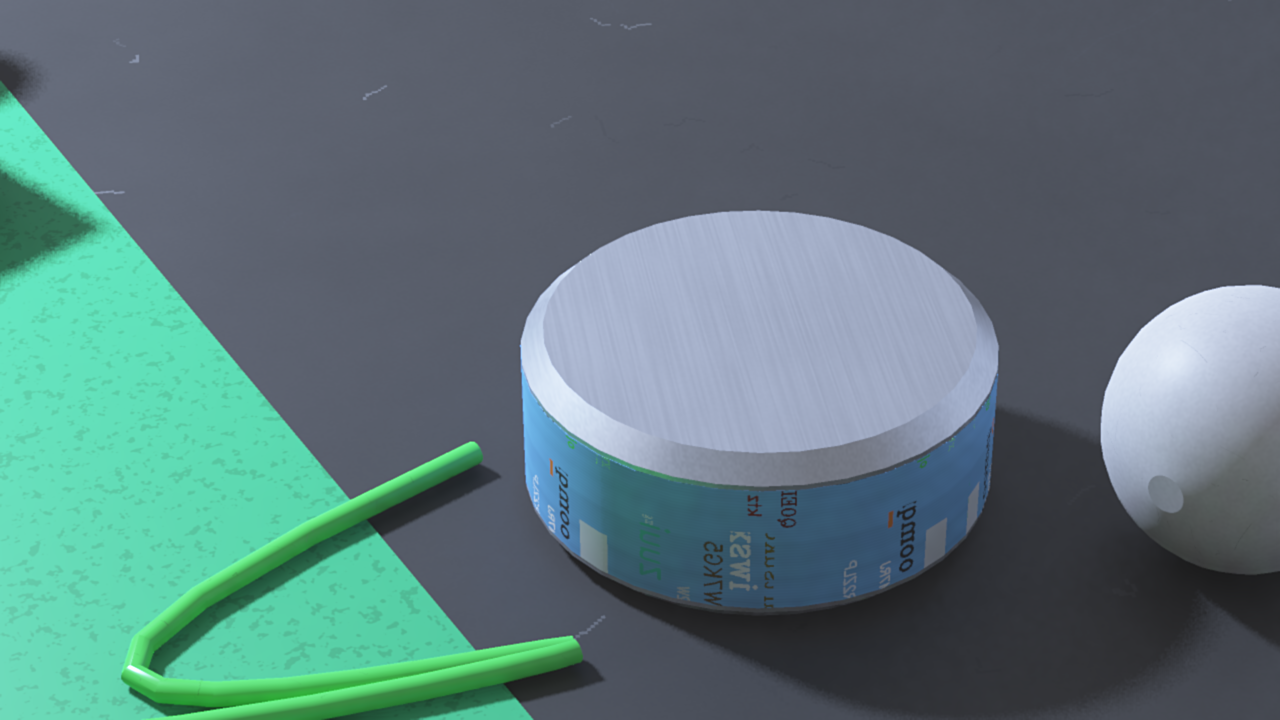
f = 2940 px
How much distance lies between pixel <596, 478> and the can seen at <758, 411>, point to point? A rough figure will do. 0.03 m
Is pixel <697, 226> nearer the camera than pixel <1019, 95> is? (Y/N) Y
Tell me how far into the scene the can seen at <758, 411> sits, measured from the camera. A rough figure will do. 0.50 m
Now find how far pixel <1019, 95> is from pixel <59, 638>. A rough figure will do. 0.26 m
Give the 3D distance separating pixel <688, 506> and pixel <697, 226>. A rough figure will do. 0.07 m
